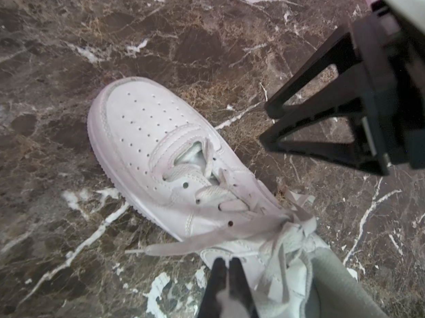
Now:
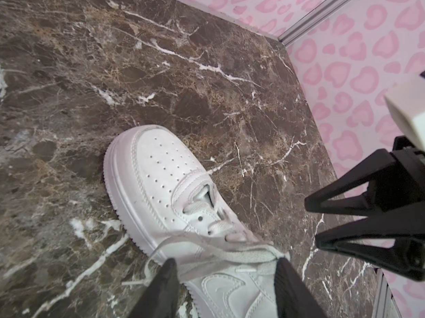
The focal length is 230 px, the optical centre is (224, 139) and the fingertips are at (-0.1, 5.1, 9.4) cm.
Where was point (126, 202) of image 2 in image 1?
[110, 171]
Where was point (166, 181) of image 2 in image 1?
[142, 144]
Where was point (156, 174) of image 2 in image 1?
[131, 136]
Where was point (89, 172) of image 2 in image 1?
[76, 141]
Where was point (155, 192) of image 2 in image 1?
[131, 158]
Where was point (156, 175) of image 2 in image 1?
[130, 138]
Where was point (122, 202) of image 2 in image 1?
[108, 170]
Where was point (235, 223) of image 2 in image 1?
[238, 186]
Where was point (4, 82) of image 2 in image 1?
out of view
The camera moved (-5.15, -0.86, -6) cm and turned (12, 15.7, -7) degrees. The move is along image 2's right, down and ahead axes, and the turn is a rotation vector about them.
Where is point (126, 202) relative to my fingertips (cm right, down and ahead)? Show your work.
Same point in image 1: (110, 171)
Lens distortion: small
With the camera's turn undone = (110, 171) rotated by (-12, -15.7, 7) degrees = (-1, 212)
Parallax in x = -1 − 126 = -127 px
Pixels from centre = -1 − 224 = -225 px
Depth = (focal length × move right − pixels from centre × move ahead) / parallax = (230 × (-5.15) − (-225) × (-6)) / (-127) = (-1184.5 − 1350) / (-127) = -2534.5 / (-127) = 20.0 cm
Right of the camera ≈ -8.5 cm
Down from the camera ≈ 5.1 cm
Offset = (right, down, depth) − fingertips = (-8.5, 5.1, 20.0) − (-0.1, 5.1, 9.4) = (-8.4, 0.0, 10.6) cm
Would the fingertips close on that exact spot? no
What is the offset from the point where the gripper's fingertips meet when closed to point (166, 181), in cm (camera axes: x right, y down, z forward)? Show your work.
Same point in image 1: (142, 144)
Lens distortion: small
With the camera's turn undone = (142, 144) rotated by (-12, -15.7, 7) degrees = (54, 182)
Parallax in x = 54 − 166 = -112 px
Pixels from centre = 54 − 224 = -170 px
Depth = (focal length × move right − pixels from centre × move ahead) / parallax = (230 × (-5.15) − (-170) × (-6)) / (-112) = (-1184.5 − 1020) / (-112) = -2204.5 / (-112) = 19.7 cm
Right of the camera ≈ -5.0 cm
Down from the camera ≈ 3.4 cm
Offset = (right, down, depth) − fingertips = (-5.0, 3.4, 19.7) − (-0.1, 5.1, 9.4) = (-4.9, -1.7, 10.3) cm
Would the fingertips close on that exact spot? no
